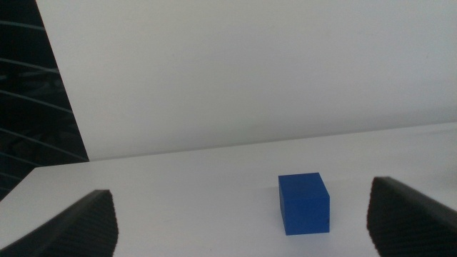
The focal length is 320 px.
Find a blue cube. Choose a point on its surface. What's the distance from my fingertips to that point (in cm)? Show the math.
Where the fingertips would meet: pixel (242, 207), depth ≈ 11.9 cm
Blue cube: pixel (303, 193), depth ≈ 35.9 cm
Forward = object depth − fingertip depth = 35.9 − 11.9 = 24.0 cm
Right of the fingertips ≈ 7.6 cm
Down from the fingertips ≈ 4.2 cm
Total distance = √(forward² + right² + down²) = √(24.0² + 7.6² + 4.2²) = 25.5 cm
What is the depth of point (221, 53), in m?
0.576
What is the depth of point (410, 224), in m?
0.094
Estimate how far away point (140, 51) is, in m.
0.571
